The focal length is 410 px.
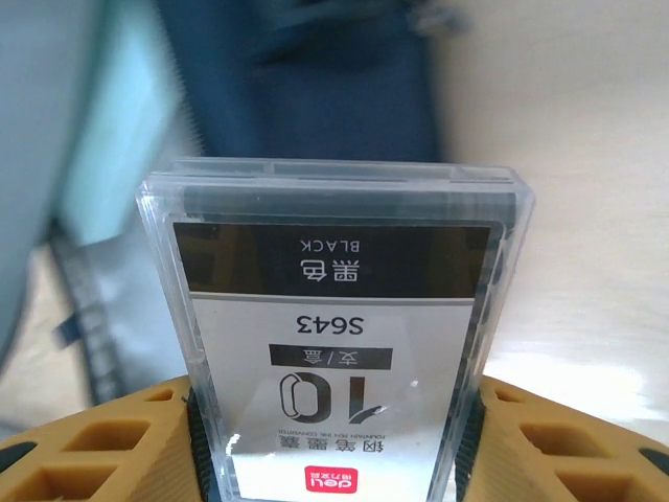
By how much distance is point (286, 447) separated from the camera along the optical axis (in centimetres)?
8.7

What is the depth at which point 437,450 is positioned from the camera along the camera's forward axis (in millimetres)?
86

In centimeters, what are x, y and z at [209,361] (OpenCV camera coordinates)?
(-2.4, 2.1, 7.6)

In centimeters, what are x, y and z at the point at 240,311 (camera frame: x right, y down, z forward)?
(-1.6, 1.0, 6.9)

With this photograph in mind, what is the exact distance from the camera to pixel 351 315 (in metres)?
0.07

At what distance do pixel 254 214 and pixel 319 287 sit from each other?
0.051 feet

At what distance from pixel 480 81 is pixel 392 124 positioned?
0.173ft

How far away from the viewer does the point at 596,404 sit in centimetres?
20.4

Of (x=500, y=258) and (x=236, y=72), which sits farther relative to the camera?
(x=236, y=72)

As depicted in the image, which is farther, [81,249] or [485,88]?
[81,249]

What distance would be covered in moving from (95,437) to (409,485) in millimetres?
66

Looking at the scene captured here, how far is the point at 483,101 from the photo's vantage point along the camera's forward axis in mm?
203

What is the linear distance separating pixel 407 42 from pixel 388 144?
4.7cm

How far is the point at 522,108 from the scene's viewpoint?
0.20 meters

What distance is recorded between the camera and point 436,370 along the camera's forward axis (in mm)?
75

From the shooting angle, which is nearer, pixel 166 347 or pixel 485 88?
pixel 485 88

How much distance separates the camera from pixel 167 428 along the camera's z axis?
70mm

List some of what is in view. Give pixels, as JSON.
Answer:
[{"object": "clear rectangular plastic box", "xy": [335, 303]}]
